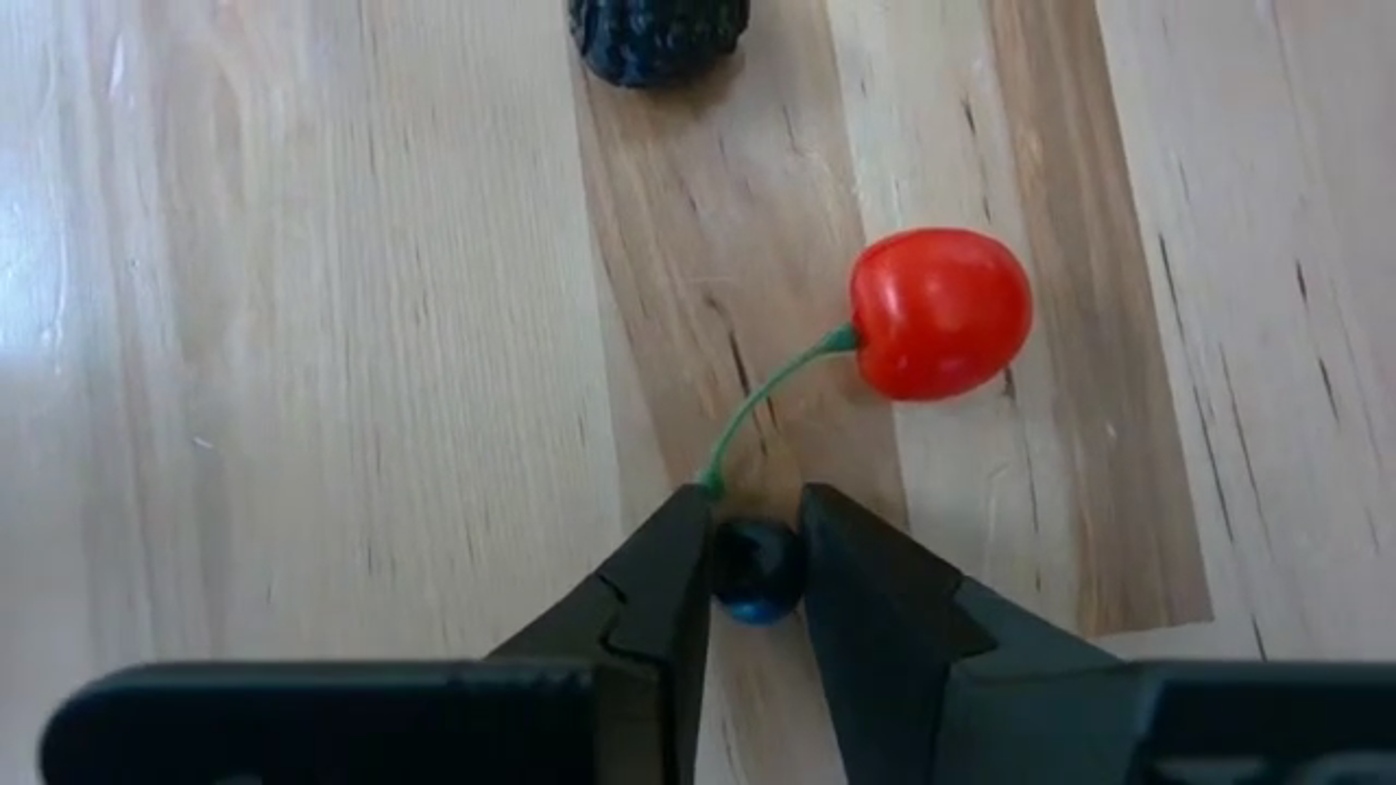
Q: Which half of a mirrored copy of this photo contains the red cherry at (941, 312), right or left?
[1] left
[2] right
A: 1
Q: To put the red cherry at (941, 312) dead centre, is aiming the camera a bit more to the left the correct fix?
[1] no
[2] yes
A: 1
